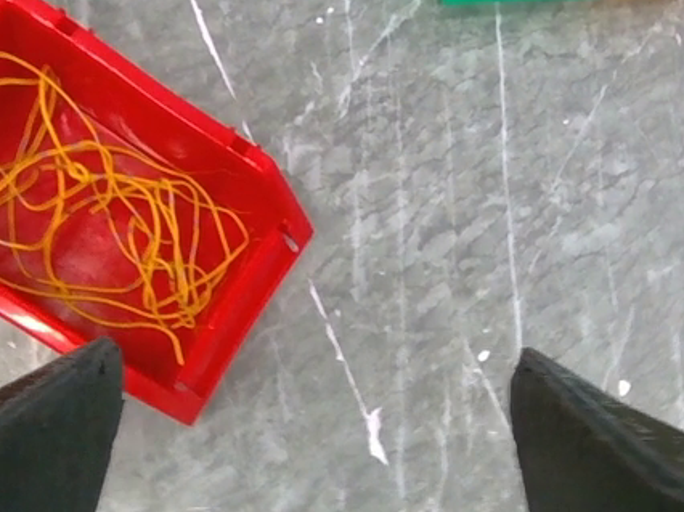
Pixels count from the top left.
For the fingers to line up with the red plastic bin at <244, 313>, the hand should shift 4.5 cm to the left.
Only counting the approach direction, the red plastic bin at <244, 313> is forward of the fingertip plane by 12.3 cm.
